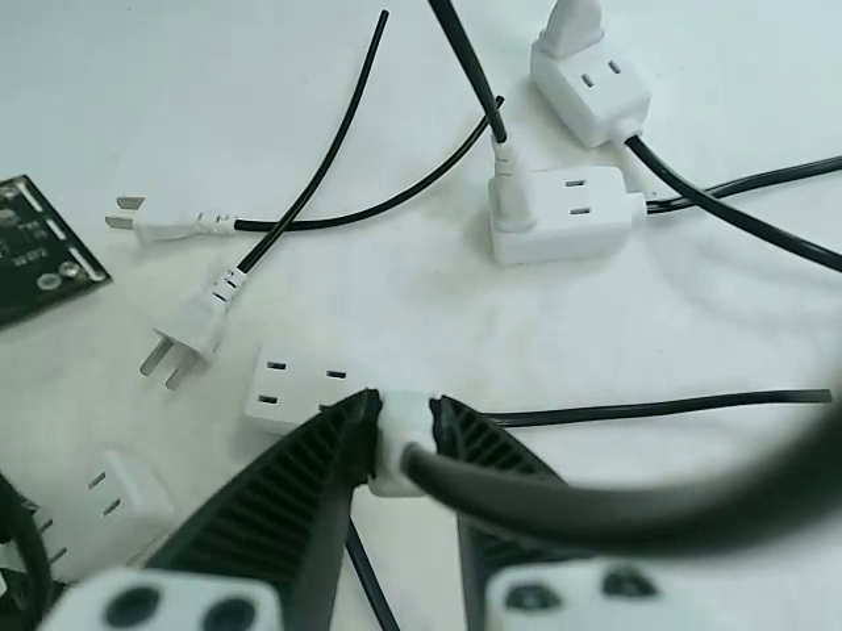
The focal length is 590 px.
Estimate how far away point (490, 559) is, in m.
0.082
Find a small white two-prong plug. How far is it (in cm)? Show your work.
Position in the image: (194, 329)
Endpoints: (182, 309), (215, 350)
Apparent size = sqrt((215 - 182)^2 + (350 - 309)^2) = 53 px
True size ≈ 2.1 cm
Distance = focal length * true size / apparent size = 590 * 2.1 / 53 = 23.4 cm
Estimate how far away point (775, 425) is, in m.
0.202
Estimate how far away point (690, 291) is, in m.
0.221
